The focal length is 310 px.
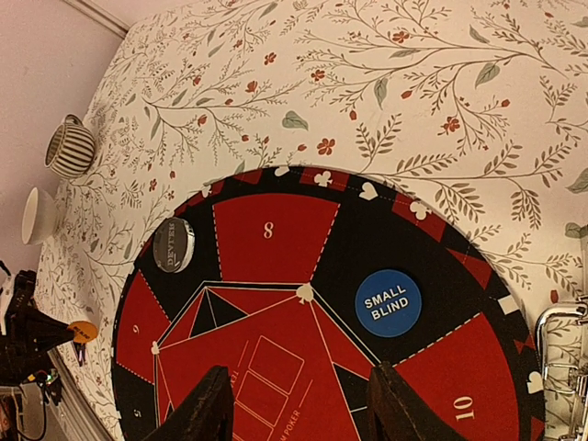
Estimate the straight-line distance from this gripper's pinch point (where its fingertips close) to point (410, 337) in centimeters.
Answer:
13.7

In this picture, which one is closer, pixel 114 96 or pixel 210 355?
pixel 210 355

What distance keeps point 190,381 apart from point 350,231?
0.223 meters

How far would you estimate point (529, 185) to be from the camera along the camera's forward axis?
0.181m

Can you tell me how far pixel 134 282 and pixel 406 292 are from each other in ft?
1.034

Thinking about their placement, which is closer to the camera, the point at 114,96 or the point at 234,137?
the point at 234,137

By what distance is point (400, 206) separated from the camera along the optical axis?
0.223 metres

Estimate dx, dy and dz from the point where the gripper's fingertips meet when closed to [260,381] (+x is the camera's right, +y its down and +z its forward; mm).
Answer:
(-32, 89, 152)

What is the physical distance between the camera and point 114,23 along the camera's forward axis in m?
0.566

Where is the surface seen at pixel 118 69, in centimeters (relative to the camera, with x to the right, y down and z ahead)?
(-37.3, -31.4, 53.4)

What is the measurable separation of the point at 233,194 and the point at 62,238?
45.6cm

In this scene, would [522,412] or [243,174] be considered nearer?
[522,412]

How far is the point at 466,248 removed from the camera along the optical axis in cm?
19.5

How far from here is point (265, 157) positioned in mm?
293

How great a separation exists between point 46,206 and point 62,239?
74mm

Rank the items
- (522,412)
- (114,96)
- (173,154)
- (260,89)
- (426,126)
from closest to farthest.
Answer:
(522,412)
(426,126)
(260,89)
(173,154)
(114,96)

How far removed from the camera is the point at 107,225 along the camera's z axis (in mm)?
413

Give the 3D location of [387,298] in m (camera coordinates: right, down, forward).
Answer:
(0.065, 0.056, 0.210)

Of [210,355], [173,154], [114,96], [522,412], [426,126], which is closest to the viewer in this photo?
[522,412]

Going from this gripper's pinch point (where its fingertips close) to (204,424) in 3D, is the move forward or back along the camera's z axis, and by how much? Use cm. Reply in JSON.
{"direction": "back", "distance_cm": 2.7}

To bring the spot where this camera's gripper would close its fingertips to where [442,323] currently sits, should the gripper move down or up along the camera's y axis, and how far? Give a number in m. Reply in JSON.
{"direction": "down", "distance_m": 0.020}

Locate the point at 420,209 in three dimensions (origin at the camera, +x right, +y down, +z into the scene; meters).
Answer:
(0.091, -0.007, 0.215)

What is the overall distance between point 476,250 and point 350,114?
0.501ft

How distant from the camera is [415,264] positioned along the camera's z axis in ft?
0.687

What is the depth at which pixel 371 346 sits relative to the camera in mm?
211

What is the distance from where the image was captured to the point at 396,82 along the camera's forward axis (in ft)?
0.803

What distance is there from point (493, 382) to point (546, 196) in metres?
0.135
